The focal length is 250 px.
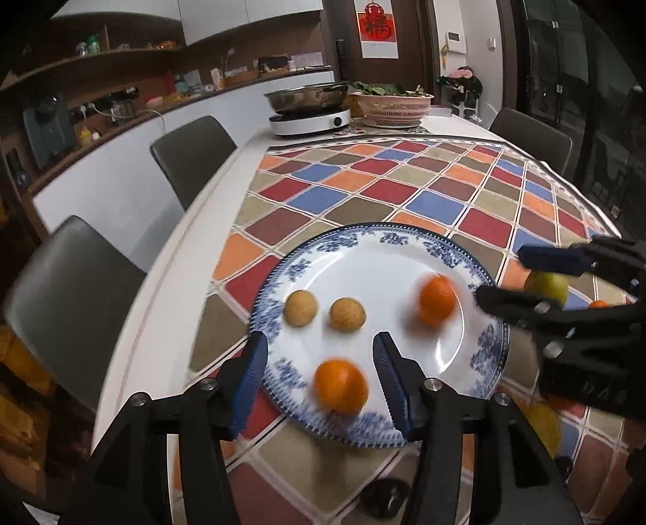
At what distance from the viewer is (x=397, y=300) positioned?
0.672ft

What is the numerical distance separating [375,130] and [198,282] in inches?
24.54

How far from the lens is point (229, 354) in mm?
193

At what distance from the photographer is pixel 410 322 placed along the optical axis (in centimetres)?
18.8

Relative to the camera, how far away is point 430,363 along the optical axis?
0.530 ft

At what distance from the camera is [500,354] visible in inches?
5.58

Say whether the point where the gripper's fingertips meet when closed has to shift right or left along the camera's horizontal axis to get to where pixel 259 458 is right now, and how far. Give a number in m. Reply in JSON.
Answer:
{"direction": "left", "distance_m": 0.041}

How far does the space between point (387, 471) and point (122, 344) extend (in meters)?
0.286

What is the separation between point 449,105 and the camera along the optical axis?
5.044ft

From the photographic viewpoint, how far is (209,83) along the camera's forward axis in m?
1.369

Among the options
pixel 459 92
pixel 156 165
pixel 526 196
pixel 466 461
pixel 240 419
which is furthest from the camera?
pixel 459 92

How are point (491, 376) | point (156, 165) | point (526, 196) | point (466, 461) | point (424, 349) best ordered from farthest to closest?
point (156, 165), point (526, 196), point (424, 349), point (491, 376), point (466, 461)

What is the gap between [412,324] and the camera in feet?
0.613

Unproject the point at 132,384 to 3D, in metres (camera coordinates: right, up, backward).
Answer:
(-0.185, -0.108, -0.175)

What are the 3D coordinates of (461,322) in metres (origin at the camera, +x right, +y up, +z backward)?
(0.116, -0.039, -0.178)

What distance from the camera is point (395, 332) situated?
18.5 cm

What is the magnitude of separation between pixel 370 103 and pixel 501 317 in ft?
2.222

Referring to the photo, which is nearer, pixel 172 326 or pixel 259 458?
pixel 259 458

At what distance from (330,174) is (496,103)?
1.916 m

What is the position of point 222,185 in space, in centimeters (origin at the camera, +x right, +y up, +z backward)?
(-19.8, 18.2, -45.5)

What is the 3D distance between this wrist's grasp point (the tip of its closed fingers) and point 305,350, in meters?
0.059

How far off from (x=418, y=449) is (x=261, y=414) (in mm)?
112

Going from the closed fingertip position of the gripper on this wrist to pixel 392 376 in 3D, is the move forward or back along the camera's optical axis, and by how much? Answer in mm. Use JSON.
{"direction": "back", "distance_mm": 41}

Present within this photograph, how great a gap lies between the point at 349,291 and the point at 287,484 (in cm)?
16.5

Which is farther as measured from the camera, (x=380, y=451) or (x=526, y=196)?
(x=526, y=196)

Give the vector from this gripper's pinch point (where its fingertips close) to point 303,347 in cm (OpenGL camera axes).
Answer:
(-1.3, -2.1, -5.5)
